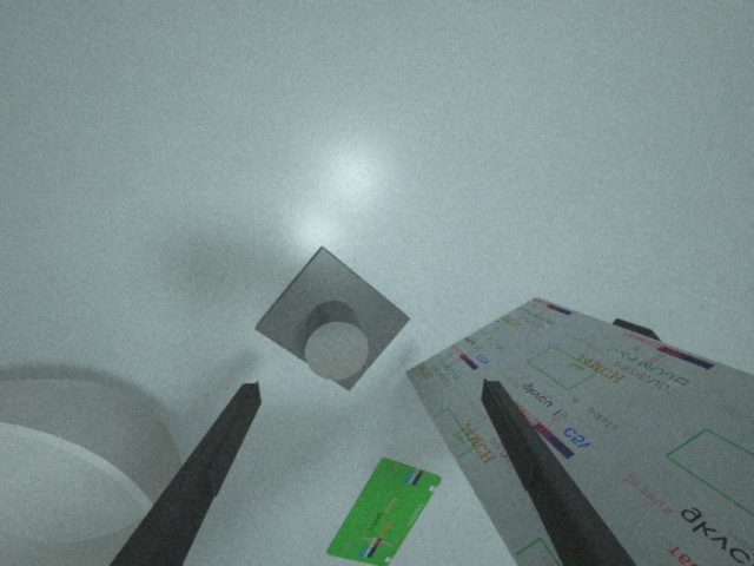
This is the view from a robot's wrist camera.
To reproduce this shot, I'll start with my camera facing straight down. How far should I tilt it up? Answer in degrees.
~17°
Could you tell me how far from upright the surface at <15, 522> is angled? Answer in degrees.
~90°
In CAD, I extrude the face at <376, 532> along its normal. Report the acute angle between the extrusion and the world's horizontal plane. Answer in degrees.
~90°
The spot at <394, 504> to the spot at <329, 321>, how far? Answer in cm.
~17.2 cm
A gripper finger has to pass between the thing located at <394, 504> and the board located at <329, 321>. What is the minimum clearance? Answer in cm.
~6.7 cm
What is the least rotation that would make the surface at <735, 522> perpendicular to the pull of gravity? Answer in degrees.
~90°
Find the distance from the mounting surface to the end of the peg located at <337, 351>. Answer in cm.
~3.5 cm
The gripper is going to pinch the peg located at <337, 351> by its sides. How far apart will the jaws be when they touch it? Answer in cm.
~2.9 cm
